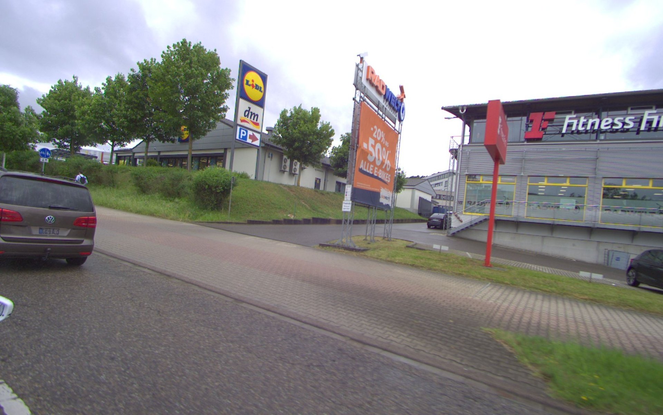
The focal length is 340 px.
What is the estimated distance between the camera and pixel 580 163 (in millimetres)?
22325

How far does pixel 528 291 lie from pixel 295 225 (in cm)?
1586

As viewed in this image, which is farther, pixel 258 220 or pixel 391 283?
pixel 258 220

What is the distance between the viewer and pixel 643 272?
11805 millimetres

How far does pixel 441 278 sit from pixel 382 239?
8519 mm

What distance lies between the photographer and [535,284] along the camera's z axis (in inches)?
381

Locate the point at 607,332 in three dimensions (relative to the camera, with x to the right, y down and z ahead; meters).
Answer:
(4.85, 1.96, 6.03)

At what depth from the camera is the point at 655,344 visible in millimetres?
5550

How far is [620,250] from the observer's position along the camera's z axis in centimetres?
2105

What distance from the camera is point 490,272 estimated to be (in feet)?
34.5

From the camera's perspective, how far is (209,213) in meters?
19.8

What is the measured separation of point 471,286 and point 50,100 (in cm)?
5219

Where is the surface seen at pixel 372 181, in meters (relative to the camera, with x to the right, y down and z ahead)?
(1.77, -1.50, 15.17)

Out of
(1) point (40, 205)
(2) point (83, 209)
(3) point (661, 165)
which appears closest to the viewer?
(1) point (40, 205)

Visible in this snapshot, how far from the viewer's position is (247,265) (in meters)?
8.44

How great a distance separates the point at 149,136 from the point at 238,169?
28.7ft

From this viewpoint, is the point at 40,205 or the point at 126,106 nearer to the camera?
the point at 40,205

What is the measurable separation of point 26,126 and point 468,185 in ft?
88.4

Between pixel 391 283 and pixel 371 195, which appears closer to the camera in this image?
pixel 391 283

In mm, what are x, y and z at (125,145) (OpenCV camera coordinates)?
(-22801, -7568, 37395)

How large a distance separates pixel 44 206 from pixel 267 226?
14.8 metres

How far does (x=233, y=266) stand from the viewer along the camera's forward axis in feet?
26.9

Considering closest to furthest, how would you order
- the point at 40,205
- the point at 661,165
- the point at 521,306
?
1. the point at 40,205
2. the point at 521,306
3. the point at 661,165
